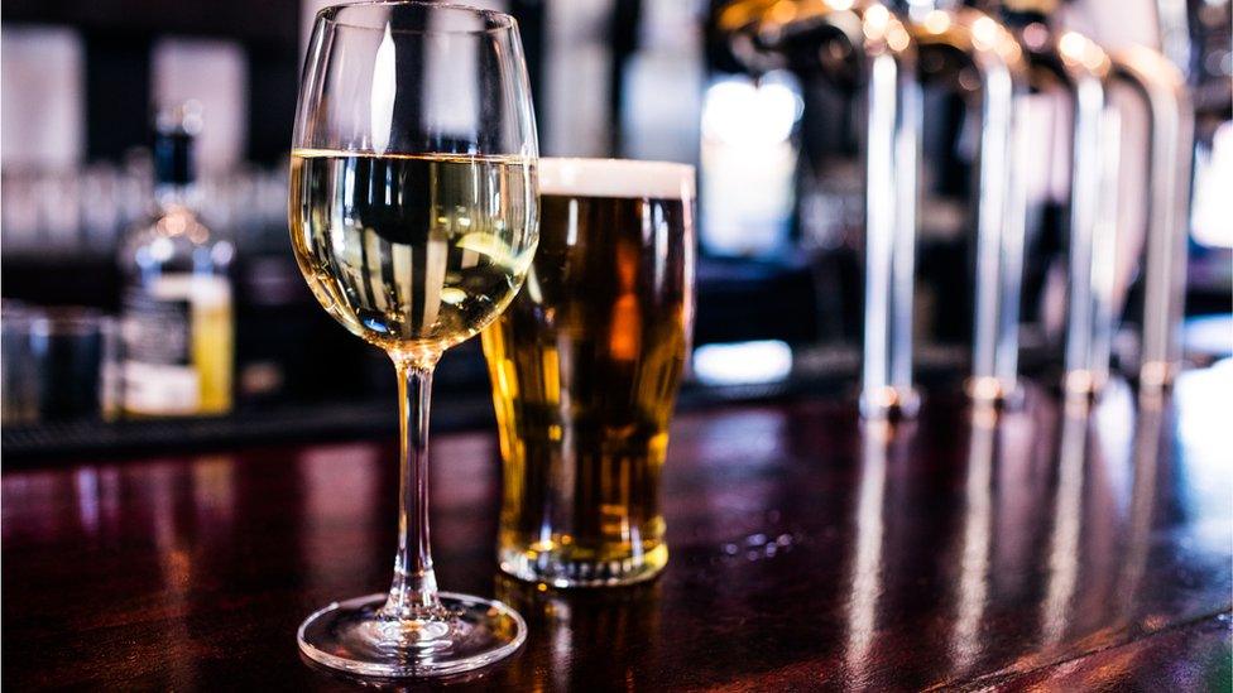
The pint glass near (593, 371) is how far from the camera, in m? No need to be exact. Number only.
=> 0.68
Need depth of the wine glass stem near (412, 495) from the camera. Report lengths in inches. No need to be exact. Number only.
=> 24
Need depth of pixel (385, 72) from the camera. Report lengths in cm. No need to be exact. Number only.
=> 61
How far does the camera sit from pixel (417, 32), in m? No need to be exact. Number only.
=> 0.61
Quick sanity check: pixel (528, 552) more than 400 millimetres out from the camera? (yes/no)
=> Yes
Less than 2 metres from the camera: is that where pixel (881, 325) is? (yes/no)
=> Yes
